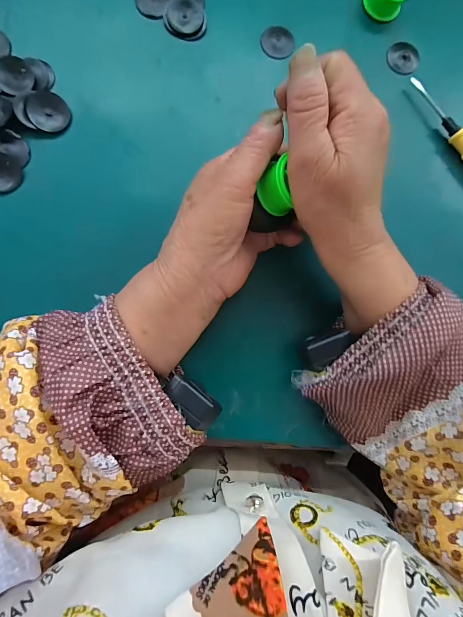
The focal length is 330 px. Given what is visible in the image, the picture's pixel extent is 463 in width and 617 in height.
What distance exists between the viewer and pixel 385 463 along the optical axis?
217 millimetres

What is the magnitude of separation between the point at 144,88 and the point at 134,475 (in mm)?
276

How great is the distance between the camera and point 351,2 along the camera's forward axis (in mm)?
293

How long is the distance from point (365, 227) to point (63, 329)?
179 mm

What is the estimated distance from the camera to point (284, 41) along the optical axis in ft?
0.905

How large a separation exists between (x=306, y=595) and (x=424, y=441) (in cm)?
10.7

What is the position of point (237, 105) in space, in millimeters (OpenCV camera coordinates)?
(5, -161, 266)

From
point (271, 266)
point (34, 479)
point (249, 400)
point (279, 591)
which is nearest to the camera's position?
point (279, 591)

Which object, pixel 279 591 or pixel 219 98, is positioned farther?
pixel 219 98

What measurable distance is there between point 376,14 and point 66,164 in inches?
11.45

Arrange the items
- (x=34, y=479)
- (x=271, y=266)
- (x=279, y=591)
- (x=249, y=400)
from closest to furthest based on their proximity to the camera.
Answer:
(x=279, y=591) → (x=34, y=479) → (x=249, y=400) → (x=271, y=266)

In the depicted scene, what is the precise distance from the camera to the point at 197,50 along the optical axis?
0.877 feet

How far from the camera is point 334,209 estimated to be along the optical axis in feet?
0.601

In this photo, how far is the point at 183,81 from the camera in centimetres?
26.4

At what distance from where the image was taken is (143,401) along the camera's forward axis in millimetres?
180

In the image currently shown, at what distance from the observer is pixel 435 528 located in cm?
18.5

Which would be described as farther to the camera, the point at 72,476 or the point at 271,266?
the point at 271,266

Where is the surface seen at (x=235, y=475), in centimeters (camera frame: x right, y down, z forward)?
(0.3, 13.3, 26.6)

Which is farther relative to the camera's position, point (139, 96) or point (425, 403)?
point (139, 96)

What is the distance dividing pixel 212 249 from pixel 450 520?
0.643 feet

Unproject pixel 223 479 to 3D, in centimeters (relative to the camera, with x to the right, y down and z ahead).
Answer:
(-0.6, 13.4, 26.3)

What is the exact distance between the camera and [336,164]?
173 millimetres

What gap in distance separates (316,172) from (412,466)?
183 mm
